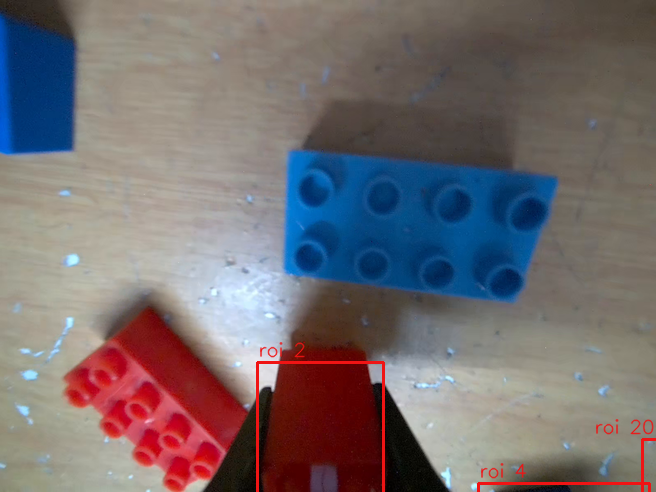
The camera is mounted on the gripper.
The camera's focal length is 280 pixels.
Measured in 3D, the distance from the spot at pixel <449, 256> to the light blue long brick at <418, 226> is 0.4 in.
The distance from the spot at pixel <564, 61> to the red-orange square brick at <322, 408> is 4.3 in.
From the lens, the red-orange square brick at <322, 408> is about 3.2 in away.
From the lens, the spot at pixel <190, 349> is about 4.4 in away.
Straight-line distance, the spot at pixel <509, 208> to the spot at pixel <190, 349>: 4.7 in.
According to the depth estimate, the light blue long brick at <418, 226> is 2.9 in from the camera.
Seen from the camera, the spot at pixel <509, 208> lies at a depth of 2.6 in.
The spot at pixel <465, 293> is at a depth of 3.0 in.
